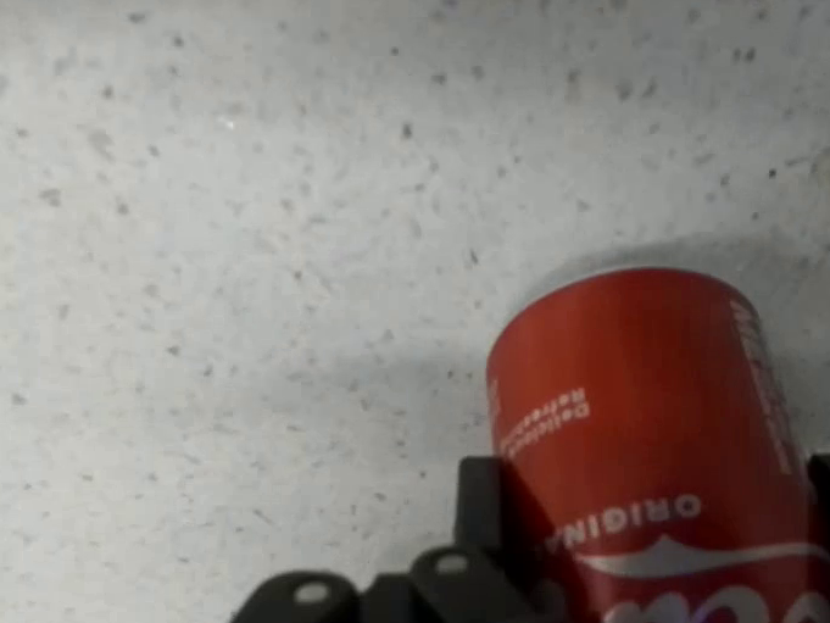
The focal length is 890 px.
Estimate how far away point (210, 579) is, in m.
0.232
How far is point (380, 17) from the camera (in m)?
0.145
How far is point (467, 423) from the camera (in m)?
0.205
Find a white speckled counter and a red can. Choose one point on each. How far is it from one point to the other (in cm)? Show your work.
White speckled counter: pixel (73, 345), depth ≈ 18.0 cm
Red can: pixel (639, 368), depth ≈ 15.3 cm
Gap across the image ≈ 11.0 cm
Depth gap = 18.0 − 15.3 = 2.7 cm
Total distance = √(gap across the image² + depth gap²) = √(11.0² + 2.7²) = 11.3 cm
